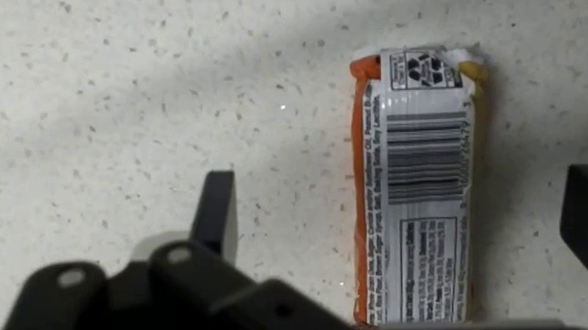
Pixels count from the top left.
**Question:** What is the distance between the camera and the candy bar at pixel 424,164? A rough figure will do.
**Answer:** 20 cm

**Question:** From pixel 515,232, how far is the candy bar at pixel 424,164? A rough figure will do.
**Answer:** 6 cm

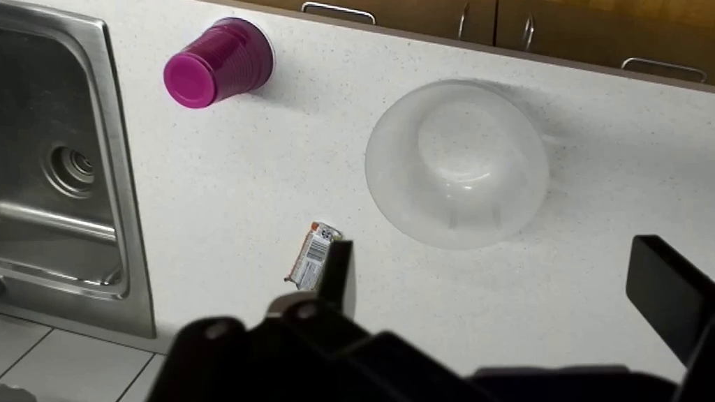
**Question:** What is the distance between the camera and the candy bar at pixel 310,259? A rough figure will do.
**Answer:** 73 cm

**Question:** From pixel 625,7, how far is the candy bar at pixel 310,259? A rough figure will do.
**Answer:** 106 cm

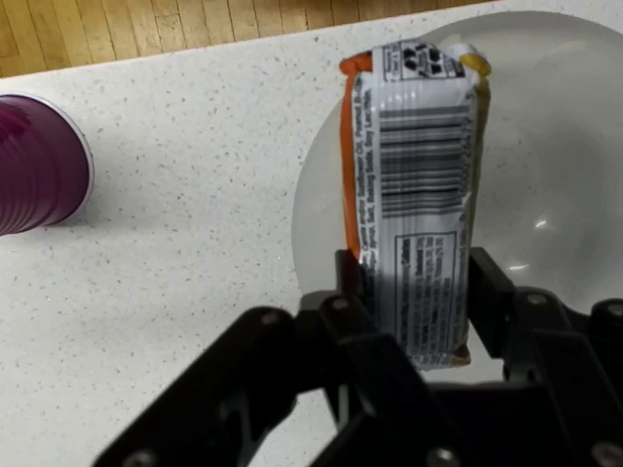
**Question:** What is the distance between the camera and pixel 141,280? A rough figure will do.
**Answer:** 35 cm

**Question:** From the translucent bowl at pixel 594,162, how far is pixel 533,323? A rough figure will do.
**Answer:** 20 cm

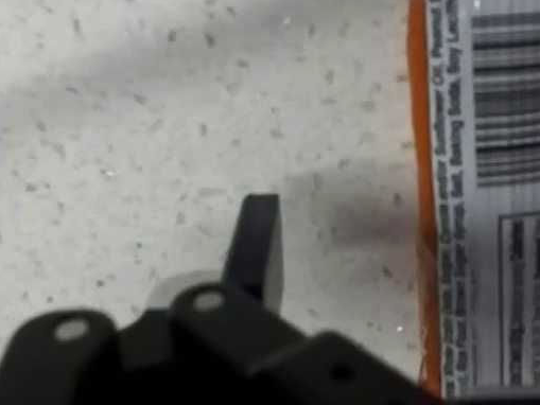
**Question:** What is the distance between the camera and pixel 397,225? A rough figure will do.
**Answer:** 18 cm

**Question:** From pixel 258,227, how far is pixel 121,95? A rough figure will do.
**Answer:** 5 cm

